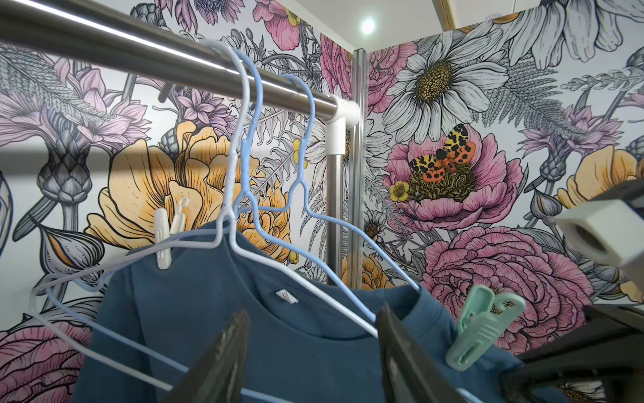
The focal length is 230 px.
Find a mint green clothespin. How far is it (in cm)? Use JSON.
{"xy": [481, 326], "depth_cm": 13.9}
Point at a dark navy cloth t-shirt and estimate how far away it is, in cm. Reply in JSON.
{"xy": [327, 340], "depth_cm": 19.1}
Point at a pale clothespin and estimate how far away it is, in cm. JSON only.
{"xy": [179, 217], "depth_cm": 33.2}
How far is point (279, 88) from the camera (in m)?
0.165
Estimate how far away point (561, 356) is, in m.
0.136
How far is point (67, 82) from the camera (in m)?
0.238
